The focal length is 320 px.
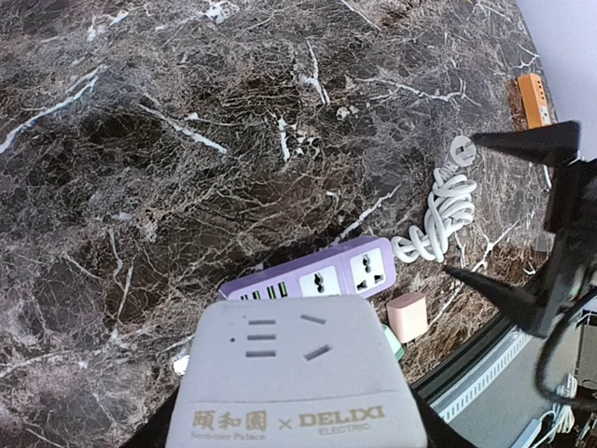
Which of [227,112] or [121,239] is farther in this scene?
[227,112]

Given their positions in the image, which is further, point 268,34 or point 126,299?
point 268,34

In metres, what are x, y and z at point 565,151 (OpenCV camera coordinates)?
(0.173, -0.046, 0.146)

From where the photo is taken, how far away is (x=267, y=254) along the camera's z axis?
0.276 m

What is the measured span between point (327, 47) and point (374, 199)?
0.543 feet

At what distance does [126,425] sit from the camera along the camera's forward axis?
0.199 ft

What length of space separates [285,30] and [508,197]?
0.403m

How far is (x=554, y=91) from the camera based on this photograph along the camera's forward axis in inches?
20.19

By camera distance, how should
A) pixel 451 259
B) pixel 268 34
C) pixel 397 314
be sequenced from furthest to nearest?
pixel 451 259 > pixel 397 314 > pixel 268 34

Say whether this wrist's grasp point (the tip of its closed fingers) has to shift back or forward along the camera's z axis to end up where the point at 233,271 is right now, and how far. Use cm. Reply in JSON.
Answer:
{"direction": "forward", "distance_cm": 17.2}

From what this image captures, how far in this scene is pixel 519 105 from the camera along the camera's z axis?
1.457 feet

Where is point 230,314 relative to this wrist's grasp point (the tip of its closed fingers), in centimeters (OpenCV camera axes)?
(-2.1, -2.7, 0.2)

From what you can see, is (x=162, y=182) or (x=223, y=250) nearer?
(x=162, y=182)

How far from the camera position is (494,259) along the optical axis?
406mm

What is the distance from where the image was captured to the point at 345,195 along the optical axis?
0.997 ft

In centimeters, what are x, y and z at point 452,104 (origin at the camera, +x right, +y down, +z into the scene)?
(21.5, -16.0, 36.6)

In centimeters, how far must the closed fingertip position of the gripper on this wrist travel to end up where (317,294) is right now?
17.0

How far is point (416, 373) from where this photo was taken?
350 millimetres

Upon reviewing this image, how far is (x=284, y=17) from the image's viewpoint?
0.276 m

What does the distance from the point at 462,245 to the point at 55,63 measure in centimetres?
48.6

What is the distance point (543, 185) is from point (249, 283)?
577 millimetres

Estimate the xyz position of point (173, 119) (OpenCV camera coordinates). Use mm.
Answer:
(-96, -87, 243)

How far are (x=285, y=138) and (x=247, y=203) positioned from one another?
0.068 m

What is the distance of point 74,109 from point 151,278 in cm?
15.5

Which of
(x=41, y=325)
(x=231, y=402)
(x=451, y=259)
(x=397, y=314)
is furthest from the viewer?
(x=451, y=259)

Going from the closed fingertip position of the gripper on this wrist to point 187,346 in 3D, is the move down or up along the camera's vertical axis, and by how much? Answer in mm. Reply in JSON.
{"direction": "down", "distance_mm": 49}

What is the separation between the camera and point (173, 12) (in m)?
0.235
